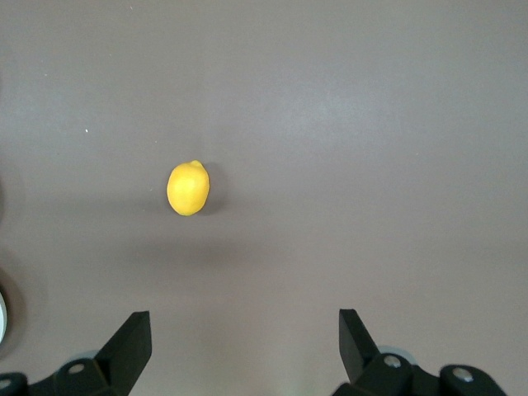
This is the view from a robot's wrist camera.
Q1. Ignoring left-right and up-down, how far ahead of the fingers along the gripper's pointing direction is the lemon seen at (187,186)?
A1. Estimated 337 mm.

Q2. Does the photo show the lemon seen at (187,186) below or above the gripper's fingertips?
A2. The lemon seen at (187,186) appears above the gripper's fingertips in the photo.

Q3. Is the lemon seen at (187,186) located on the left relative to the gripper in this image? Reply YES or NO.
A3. YES

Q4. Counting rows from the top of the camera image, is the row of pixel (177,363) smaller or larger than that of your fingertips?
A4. The row number is larger for pixel (177,363).

